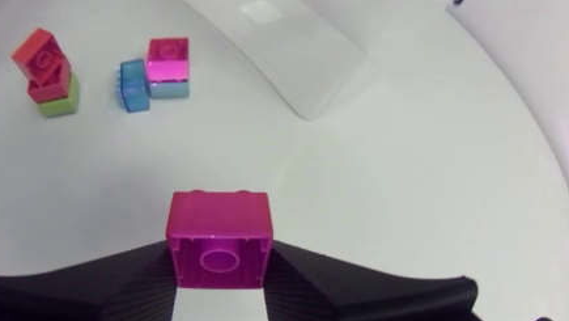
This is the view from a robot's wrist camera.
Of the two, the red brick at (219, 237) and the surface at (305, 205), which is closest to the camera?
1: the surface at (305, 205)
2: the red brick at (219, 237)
2: the red brick at (219, 237)
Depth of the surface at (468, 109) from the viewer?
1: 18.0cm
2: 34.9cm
2: 34.9cm
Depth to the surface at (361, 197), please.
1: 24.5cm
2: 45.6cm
1: 24.5cm
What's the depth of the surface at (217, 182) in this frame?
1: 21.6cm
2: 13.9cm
1: 21.6cm
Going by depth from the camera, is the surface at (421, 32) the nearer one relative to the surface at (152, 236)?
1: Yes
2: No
2: No
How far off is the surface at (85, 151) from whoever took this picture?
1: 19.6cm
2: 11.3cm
1: 19.6cm
